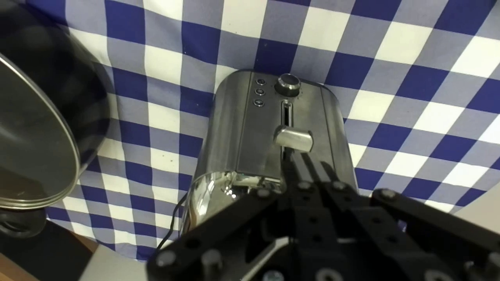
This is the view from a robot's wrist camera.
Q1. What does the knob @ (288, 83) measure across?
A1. 2.6 cm.

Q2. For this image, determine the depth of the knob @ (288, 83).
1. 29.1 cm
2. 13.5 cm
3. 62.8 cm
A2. 1.

